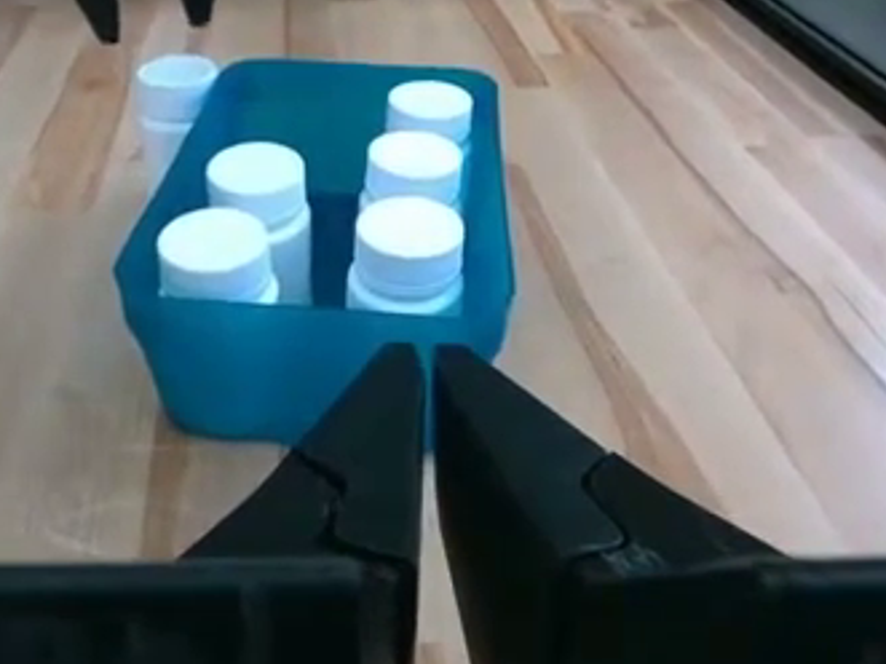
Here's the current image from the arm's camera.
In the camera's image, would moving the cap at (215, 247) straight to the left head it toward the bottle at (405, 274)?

no

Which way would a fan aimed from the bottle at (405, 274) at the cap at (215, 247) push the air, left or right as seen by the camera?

left

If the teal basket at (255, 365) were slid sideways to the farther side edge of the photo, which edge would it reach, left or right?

right

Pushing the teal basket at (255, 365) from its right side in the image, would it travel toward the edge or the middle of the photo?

the edge

